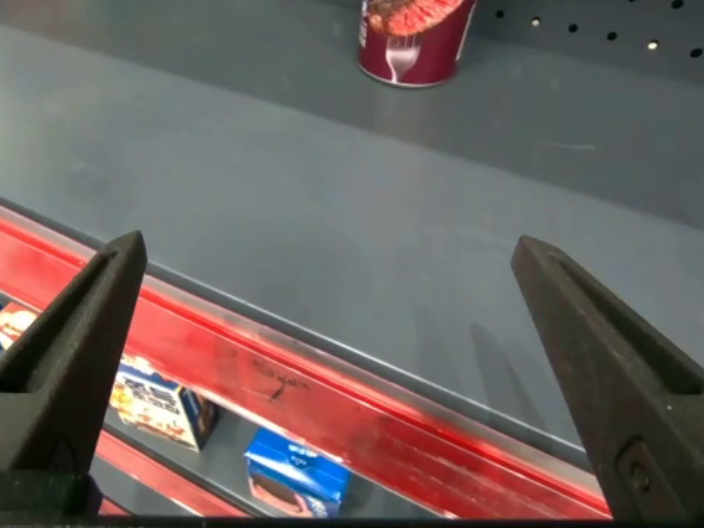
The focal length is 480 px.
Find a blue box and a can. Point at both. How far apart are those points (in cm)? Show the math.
Blue box: pixel (298, 481), depth ≈ 46.4 cm
Can: pixel (412, 30), depth ≈ 26.1 cm
Gap in the image plane ≈ 34.2 cm
Depth gap = 46.4 − 26.1 = 20.3 cm
Distance = √(gap in the image plane² + depth gap²) = √(34.2² + 20.3²) = 39.8 cm
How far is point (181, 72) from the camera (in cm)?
29.1
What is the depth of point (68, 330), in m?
0.090
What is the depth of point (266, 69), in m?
0.290
